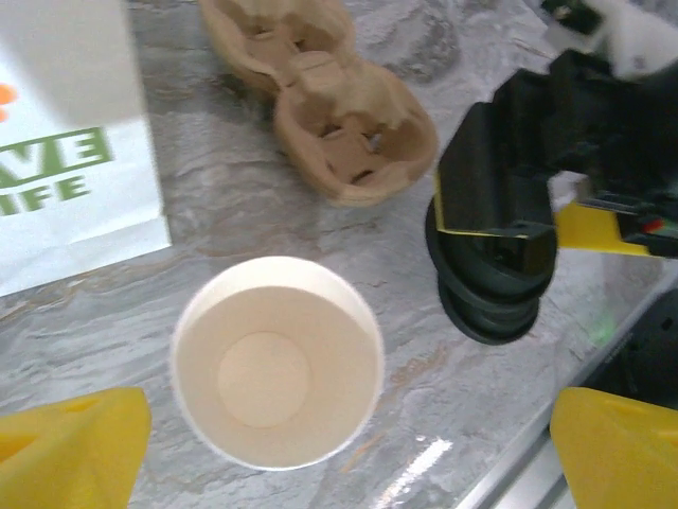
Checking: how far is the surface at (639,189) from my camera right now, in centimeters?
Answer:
14.7
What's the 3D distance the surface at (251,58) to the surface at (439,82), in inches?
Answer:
8.1
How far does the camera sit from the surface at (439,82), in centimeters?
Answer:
41.6
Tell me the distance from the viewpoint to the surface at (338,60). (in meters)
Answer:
0.314
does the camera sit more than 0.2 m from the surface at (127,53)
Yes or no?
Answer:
No
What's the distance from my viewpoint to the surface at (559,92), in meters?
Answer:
0.154
